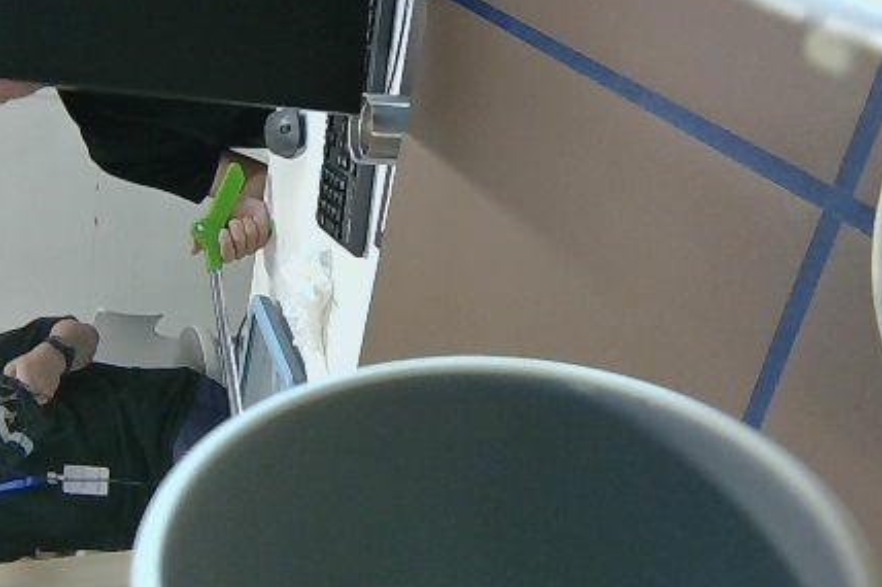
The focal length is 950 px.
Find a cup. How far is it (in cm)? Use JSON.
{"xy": [499, 546], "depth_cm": 15.5}
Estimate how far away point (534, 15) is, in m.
0.566
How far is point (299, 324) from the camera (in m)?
1.263
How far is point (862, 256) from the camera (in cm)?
35.2
